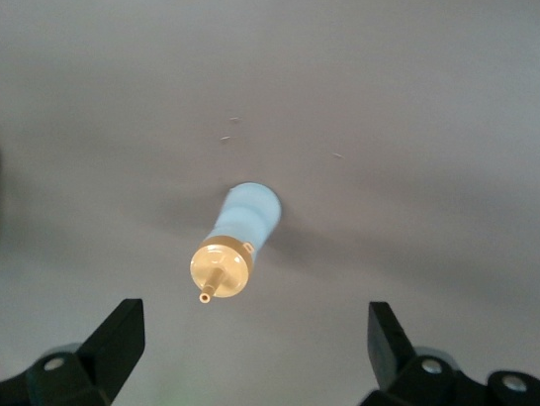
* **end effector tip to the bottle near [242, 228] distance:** 20.8 cm
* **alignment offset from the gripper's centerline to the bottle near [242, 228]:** 2.7 cm to the left, 2.0 cm down
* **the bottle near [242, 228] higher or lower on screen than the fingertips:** higher
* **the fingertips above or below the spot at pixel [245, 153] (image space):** below
